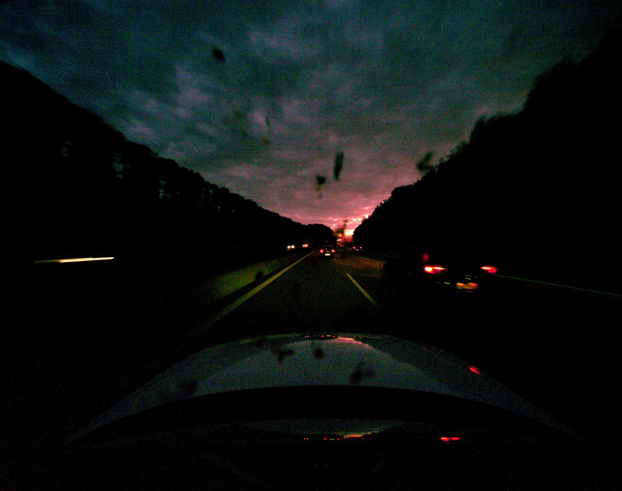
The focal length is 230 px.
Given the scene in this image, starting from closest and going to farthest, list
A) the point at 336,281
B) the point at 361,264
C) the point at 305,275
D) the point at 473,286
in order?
the point at 473,286 < the point at 336,281 < the point at 305,275 < the point at 361,264

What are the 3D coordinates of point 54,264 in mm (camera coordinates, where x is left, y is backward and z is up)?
(22158, -19784, -1702)

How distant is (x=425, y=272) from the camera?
17.8 ft

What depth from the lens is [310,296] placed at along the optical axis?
6.77 meters

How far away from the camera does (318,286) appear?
8.51m

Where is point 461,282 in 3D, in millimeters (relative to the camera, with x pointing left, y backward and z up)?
(-2685, -4272, -702)

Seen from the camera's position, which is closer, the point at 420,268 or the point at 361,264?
the point at 420,268

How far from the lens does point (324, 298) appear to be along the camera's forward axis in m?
6.60

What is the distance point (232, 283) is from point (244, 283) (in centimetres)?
97

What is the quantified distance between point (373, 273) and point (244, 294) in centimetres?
726

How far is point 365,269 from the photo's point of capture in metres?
14.3

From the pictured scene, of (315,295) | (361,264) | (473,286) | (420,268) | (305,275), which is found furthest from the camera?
(361,264)

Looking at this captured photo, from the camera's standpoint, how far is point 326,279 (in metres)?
10.0

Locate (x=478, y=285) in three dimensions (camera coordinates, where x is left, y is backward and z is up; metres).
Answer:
(-2.91, -4.15, -0.73)

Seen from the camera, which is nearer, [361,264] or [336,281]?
[336,281]

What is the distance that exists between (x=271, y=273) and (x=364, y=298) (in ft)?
22.8

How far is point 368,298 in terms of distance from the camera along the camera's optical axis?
6563 millimetres

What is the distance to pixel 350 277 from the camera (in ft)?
35.1

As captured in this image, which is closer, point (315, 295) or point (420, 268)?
point (420, 268)

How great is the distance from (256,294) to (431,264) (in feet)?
16.3

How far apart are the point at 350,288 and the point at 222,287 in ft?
13.5

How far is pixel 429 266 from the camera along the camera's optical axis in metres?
5.37

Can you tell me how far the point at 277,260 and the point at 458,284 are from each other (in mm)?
12969
